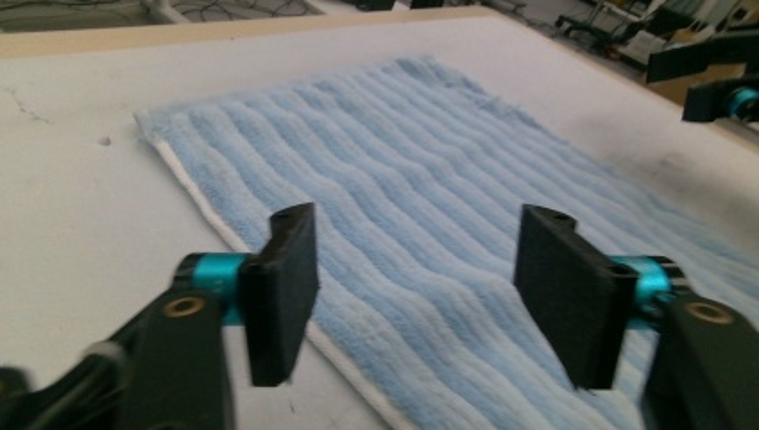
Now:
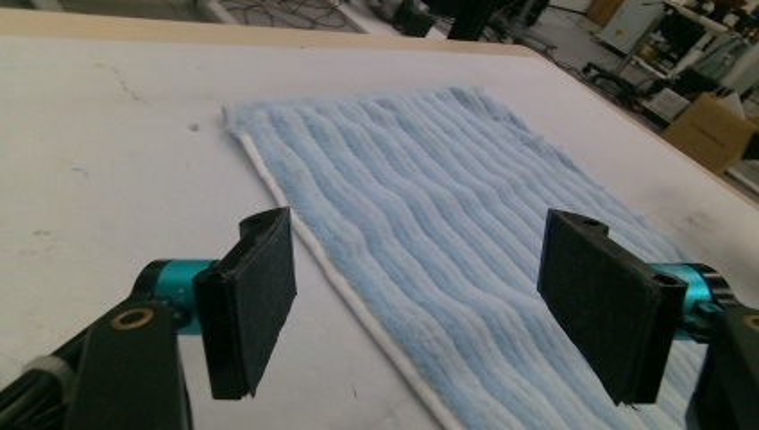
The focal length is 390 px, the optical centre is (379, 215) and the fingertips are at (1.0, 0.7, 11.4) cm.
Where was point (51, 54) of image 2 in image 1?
out of view
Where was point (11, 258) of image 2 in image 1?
out of view
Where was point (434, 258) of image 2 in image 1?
[380, 245]
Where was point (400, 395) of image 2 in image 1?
[344, 402]
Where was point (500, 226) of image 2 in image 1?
[454, 199]
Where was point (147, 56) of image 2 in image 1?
[51, 71]
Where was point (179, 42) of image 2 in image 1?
[91, 51]
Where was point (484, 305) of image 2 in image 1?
[435, 288]
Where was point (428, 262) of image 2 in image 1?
[373, 250]
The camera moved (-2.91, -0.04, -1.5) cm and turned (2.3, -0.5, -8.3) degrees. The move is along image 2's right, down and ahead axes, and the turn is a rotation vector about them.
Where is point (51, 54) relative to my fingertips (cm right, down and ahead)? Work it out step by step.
Match in image 1: out of view, so can't triangulate
Depth ≈ 21.0 cm
Right of the camera ≈ -17.9 cm
Down from the camera ≈ -8.7 cm
From the fingertips = (right, down, depth) − fingertips = (-17.9, -8.7, 21.0) − (1.0, 0.7, 11.4) = (-18.9, -9.4, 9.6) cm
Is that point where the fingertips would close? no
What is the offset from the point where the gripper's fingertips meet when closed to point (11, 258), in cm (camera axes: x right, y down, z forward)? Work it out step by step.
Match in image 1: out of view, so can't triangulate
Depth ≈ 13.1 cm
Right of the camera = (x − centre x) × depth ÷ focal length = (11 − 379) × 13.1 ÷ 390 = -12.4 cm
Down from the camera = (y − centre y) × depth ÷ focal length = (258 − 215) × 13.1 ÷ 390 = 1.4 cm
From the fingertips = (right, down, depth) − fingertips = (-12.4, 1.4, 13.1) − (1.0, 0.7, 11.4) = (-13.4, 0.7, 1.7) cm
Is that point where the fingertips would close? no
